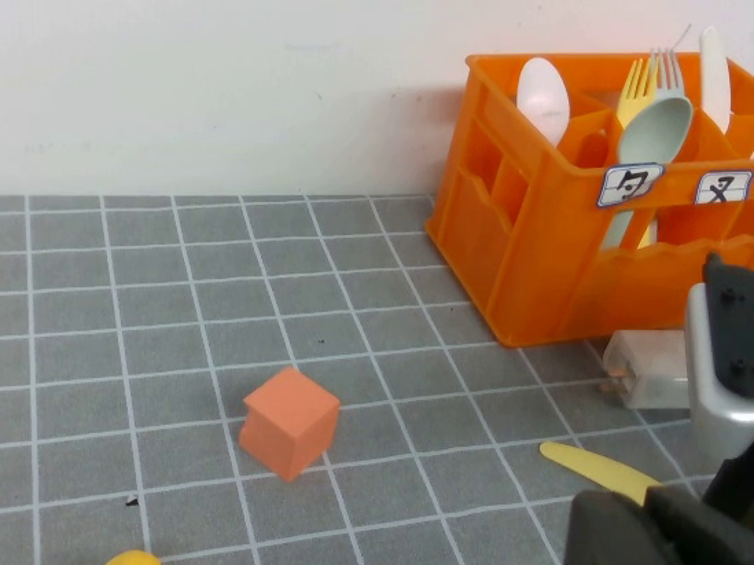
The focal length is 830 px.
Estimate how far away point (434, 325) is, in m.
0.564
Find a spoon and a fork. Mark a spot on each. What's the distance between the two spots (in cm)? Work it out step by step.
Spoon: pixel (541, 92), depth ≈ 50.7 cm
Fork: pixel (639, 90), depth ≈ 53.8 cm
Gap across the image ≈ 7.1 cm
Depth gap = 53.8 - 50.7 = 3.1 cm
Distance = sqrt(gap across the image^2 + depth gap^2) = sqrt(7.1^2 + 3.1^2) = 7.7 cm
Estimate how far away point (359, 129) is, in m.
0.644
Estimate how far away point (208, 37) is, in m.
0.572
